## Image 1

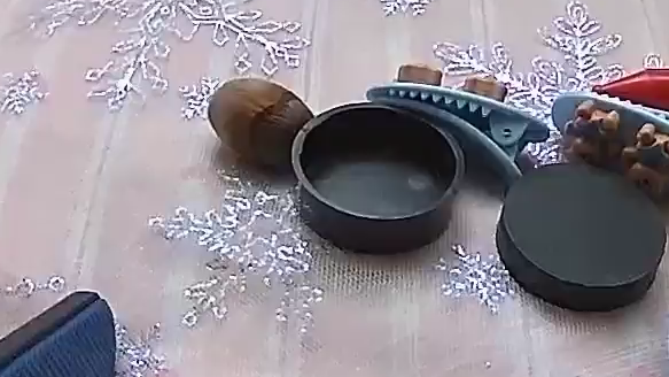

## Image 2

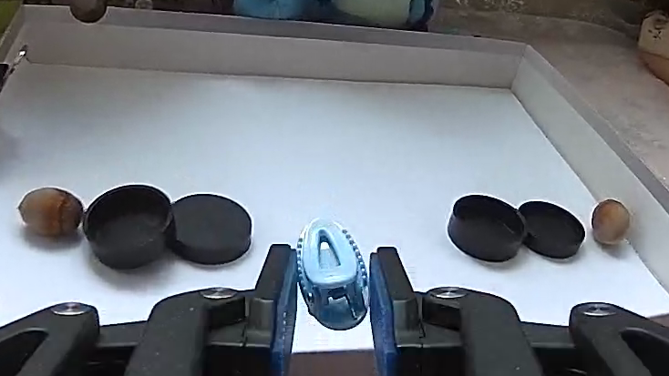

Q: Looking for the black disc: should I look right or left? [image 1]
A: right
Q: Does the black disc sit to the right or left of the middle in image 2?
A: left
